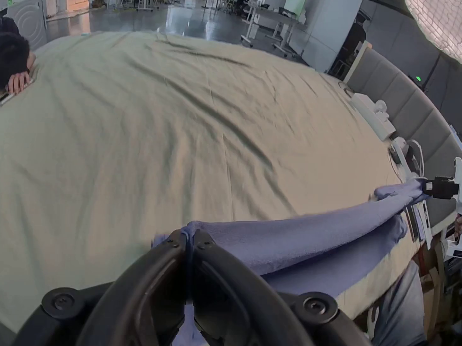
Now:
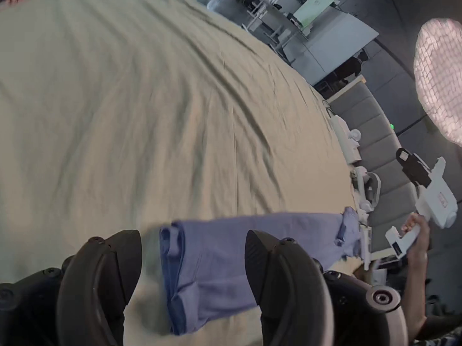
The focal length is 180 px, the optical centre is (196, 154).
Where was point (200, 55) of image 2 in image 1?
[185, 93]
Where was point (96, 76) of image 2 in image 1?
[93, 148]
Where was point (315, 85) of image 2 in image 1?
[331, 68]
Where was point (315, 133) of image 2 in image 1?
[334, 123]
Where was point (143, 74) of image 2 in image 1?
[131, 133]
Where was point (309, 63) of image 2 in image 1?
[318, 49]
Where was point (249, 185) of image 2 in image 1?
[248, 208]
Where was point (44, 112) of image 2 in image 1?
[59, 186]
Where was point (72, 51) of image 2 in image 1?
[72, 130]
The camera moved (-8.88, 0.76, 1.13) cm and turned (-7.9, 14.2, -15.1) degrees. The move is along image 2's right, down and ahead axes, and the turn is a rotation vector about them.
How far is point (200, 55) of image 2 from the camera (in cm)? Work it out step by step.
Match in image 1: (185, 93)
Lens distortion: too large to triangulate
Estimated depth ≈ 37.2 cm
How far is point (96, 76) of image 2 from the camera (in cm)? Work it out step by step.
Match in image 1: (93, 148)
Lens distortion: too large to triangulate
Estimated depth ≈ 20.9 cm
